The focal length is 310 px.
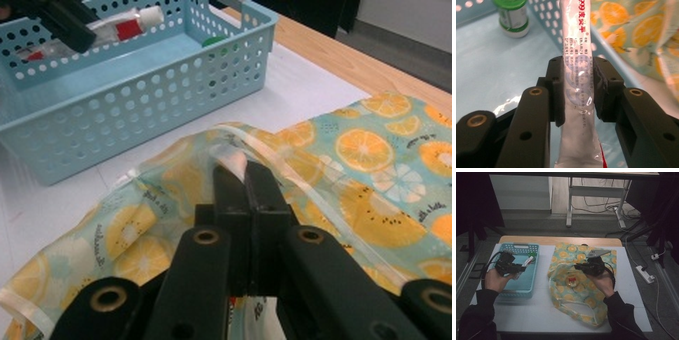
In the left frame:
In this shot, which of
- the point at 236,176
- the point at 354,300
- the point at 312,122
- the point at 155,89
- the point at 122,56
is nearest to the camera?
the point at 354,300

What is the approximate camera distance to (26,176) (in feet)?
0.98

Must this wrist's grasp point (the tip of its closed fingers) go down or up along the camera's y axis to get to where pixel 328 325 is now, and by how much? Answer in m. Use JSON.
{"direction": "down", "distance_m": 0.019}

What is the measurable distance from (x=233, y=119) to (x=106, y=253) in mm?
197

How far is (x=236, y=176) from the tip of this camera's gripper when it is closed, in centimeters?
0.4

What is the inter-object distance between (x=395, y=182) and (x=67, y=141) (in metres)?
0.29

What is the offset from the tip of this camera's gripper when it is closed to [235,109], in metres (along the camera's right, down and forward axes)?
(0.007, -0.075, 0.239)

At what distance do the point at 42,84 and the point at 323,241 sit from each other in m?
0.44

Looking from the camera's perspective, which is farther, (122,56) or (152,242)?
(122,56)

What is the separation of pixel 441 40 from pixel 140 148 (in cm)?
170.2

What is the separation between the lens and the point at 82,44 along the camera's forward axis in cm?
25.5

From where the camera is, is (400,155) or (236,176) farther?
(400,155)

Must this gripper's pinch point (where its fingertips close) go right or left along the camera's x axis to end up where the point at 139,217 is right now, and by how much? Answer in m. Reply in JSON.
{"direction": "left", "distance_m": 0.067}

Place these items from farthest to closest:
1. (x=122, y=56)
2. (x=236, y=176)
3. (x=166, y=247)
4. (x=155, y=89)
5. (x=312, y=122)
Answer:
(x=122, y=56) > (x=312, y=122) > (x=155, y=89) > (x=166, y=247) > (x=236, y=176)

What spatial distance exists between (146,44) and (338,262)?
0.46 meters

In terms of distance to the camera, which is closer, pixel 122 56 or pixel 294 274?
pixel 294 274

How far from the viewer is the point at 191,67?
289 mm

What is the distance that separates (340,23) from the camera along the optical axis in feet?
6.02

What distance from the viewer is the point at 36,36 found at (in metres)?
0.37

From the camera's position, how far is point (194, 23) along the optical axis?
45.0cm

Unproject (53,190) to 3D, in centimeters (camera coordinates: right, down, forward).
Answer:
(-16.6, 2.0, 28.6)

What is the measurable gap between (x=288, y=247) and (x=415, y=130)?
0.962 feet

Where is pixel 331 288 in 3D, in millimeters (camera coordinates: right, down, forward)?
(19, 21, 56)

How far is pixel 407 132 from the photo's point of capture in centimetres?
30.3

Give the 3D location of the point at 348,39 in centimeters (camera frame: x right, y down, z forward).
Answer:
(69.9, -75.1, 178.8)

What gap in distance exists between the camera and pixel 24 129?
23.3 centimetres

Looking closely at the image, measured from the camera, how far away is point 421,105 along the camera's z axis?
12.79 inches
